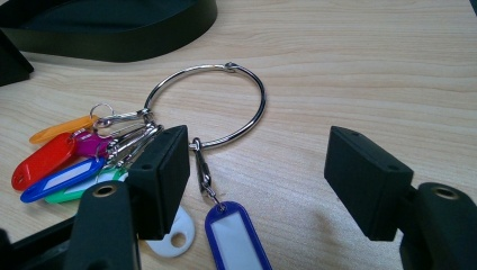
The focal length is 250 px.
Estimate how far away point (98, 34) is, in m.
0.213
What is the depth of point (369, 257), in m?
0.101
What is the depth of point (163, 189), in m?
0.069
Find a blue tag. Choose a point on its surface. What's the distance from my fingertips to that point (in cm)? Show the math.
Where the fingertips would meet: at (257, 149), depth ≈ 11.2 cm
Blue tag: at (233, 239), depth ≈ 11.0 cm
Ahead = object depth - fingertip depth = 11.0 - 11.2 = -0.2 cm
Right of the fingertips ≈ -1.1 cm
Down from the fingertips ≈ 4.1 cm
Total distance = √(ahead² + right² + down²) = √((-0.2)² + (-1.1)² + 4.1²) = 4.2 cm
